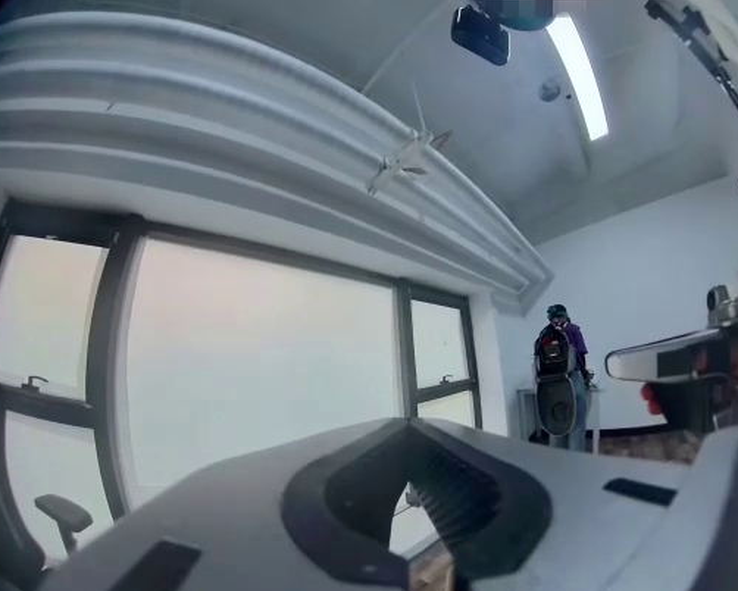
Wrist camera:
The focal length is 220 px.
(1) Estimate the camera's range to the surface at 399,180. No need to be exact.
Solution: 1101 millimeters
(2) In this picture, how far from the camera is the surface at 360,233? No need to be exact.
Solution: 1304 millimeters
(3) Ranking the surface at 309,210 and the surface at 499,359 by distance from the camera, which comes out farther?
Solution: the surface at 499,359
(4) How far is the surface at 278,221 away from the surface at 213,299? No need to be exact.
Solution: 522 millimeters
(5) What's the camera depth reading for the surface at 213,299? No need to be exact.
Solution: 1066 millimeters
(6) how far away is the surface at 499,359 from the surface at 309,210
No need to be exact.
Solution: 2077 millimeters
(7) Say the depth of the surface at 507,385. No need to be exact.
Solution: 1945 millimeters
